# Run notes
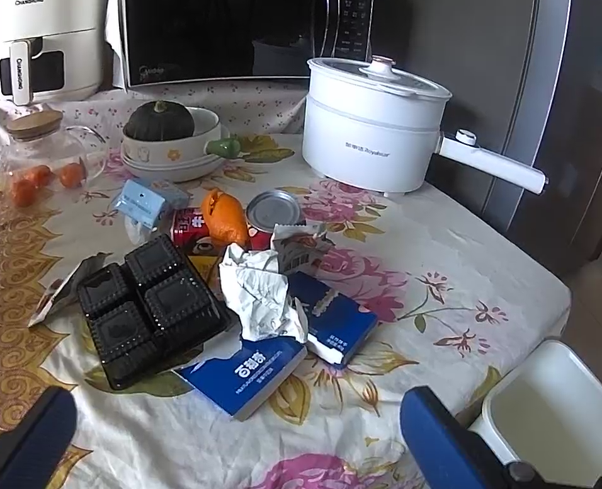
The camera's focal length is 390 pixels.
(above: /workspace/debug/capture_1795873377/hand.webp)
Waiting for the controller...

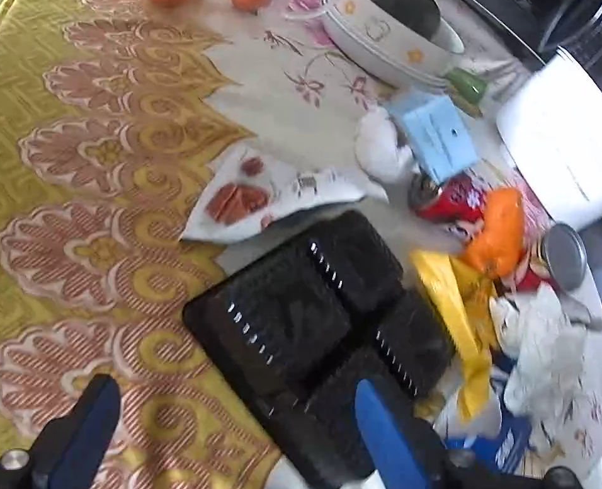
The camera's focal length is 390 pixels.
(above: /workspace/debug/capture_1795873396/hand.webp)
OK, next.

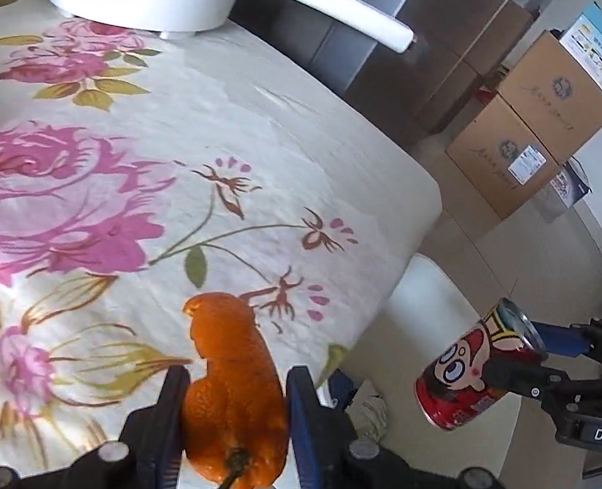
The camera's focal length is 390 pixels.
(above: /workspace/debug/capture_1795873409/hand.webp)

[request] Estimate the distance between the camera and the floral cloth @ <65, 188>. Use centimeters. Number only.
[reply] 18.9
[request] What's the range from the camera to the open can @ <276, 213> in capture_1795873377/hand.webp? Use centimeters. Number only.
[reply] 35.9
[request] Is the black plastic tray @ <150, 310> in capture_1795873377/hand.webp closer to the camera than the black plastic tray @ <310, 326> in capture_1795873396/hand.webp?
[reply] No.
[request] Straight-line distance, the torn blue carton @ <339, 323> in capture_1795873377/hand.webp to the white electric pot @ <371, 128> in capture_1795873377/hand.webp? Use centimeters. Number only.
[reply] 30.9
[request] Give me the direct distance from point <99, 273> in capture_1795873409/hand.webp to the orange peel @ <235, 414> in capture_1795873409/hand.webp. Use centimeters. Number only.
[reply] 11.8
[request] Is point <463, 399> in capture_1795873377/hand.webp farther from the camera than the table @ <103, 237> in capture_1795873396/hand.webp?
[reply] Yes.
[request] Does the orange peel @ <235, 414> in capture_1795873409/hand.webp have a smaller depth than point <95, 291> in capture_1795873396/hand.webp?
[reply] Yes.
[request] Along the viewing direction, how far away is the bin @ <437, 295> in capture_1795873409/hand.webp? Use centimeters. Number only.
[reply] 40.4
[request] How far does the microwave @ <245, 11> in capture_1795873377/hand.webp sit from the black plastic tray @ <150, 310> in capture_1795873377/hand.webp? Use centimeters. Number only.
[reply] 52.2
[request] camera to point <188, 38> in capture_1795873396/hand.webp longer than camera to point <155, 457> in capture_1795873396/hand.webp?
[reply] Yes.
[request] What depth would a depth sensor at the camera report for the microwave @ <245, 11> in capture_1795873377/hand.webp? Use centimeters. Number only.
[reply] 55.9
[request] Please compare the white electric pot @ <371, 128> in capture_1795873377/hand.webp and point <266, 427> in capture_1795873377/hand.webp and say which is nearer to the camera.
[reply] point <266, 427> in capture_1795873377/hand.webp
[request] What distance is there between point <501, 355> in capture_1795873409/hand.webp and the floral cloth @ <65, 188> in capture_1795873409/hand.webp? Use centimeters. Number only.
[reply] 26.7
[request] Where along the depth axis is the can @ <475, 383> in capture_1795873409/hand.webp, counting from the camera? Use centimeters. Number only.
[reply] 20.6
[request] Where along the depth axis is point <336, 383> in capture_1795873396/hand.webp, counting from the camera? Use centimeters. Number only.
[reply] 14.9
